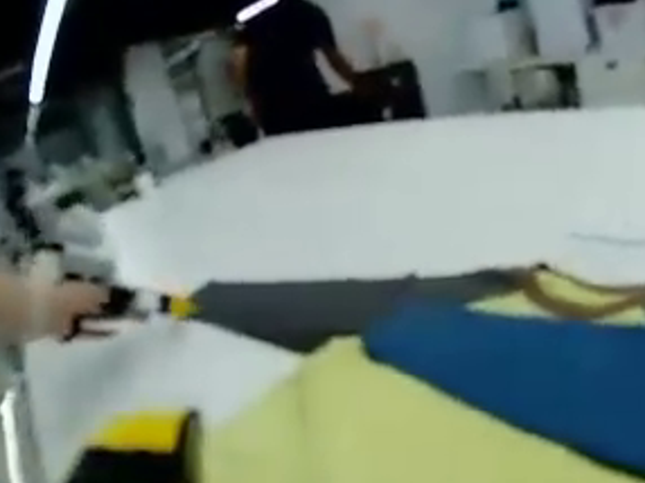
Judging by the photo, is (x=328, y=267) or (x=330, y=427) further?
(x=328, y=267)

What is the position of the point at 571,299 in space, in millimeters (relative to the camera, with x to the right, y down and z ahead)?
(212, 54, 366)

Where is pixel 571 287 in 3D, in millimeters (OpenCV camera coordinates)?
(219, 46, 379)

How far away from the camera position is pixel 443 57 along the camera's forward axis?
2935 millimetres

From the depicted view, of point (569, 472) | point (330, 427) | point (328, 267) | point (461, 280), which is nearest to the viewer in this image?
point (569, 472)

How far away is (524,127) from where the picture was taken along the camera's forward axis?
97.0 cm

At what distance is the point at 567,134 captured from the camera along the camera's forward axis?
831 mm

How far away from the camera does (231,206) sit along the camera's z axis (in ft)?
3.566

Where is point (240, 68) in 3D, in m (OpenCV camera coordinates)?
(-0.478, -0.904, 2.414)

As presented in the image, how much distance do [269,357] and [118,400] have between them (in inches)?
7.21

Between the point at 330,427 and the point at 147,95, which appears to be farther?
the point at 147,95

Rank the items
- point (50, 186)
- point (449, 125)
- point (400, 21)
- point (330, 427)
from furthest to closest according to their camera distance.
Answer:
point (50, 186), point (400, 21), point (449, 125), point (330, 427)

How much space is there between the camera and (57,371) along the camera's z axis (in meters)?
0.563

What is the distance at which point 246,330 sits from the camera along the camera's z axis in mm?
524

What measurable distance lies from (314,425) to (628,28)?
2.460m

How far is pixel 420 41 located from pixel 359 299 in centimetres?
272.0

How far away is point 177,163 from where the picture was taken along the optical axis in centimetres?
570.1

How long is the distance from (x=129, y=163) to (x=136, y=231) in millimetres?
4675

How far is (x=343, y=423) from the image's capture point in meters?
0.337

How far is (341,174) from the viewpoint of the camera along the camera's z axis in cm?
104.2

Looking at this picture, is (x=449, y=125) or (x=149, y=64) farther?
(x=149, y=64)

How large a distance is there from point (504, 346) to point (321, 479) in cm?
17.5

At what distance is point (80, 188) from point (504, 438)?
5.503 m
